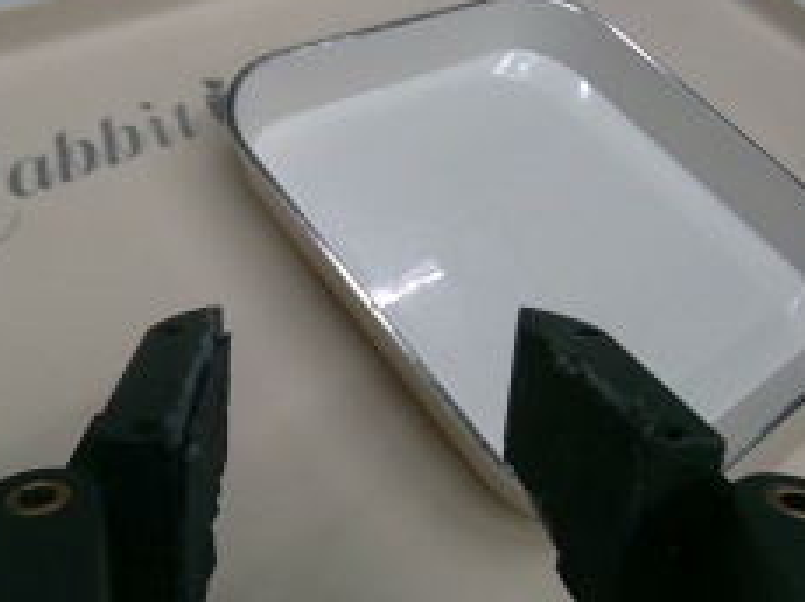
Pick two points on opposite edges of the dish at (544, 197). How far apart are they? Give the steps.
Real size ≈ 16.2 cm
Edge pixels: (400, 23), (750, 451)
Size in the image = sqrt((750 - 400)^2 + (451 - 23)^2) = 553 px
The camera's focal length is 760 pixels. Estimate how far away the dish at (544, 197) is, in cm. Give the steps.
Depth = focal length * real size / size in the image = 760 * 16.2 / 553 = 22.3 cm
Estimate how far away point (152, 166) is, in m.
0.21
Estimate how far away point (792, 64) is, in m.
0.31
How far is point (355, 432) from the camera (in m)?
0.17
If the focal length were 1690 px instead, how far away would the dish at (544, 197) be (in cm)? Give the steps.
Depth = focal length * real size / size in the image = 1690 * 16.2 / 553 = 49.5 cm
